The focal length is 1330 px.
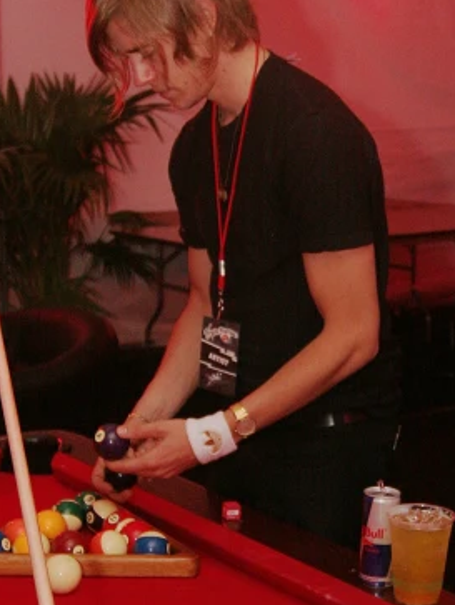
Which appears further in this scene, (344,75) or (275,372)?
(344,75)

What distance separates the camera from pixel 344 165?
74.5 inches

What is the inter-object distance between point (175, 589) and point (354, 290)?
1.63ft

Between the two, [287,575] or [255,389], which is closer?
[287,575]

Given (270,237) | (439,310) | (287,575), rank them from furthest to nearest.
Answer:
(439,310)
(270,237)
(287,575)

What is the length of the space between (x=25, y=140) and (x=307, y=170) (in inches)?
152

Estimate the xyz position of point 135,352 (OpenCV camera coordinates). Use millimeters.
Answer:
(-443, 243, 6481)

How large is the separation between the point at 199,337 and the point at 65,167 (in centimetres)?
345

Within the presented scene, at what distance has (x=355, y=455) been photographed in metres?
2.07

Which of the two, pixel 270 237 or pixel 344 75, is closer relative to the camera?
pixel 270 237

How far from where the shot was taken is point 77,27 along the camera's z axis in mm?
6177

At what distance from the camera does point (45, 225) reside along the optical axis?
563 centimetres

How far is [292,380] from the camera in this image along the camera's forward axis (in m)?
1.90

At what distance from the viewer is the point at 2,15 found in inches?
236

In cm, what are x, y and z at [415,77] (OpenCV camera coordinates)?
(104, -124, 734)

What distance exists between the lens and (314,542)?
180cm

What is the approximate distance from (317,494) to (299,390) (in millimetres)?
234

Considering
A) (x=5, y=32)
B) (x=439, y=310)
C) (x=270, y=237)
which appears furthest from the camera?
(x=439, y=310)

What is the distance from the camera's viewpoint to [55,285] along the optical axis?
5699mm

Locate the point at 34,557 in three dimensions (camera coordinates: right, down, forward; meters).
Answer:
(-0.16, 0.21, 1.08)

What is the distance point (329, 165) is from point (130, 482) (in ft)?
1.79

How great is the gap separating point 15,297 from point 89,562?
13.9 ft

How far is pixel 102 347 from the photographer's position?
12.4 ft
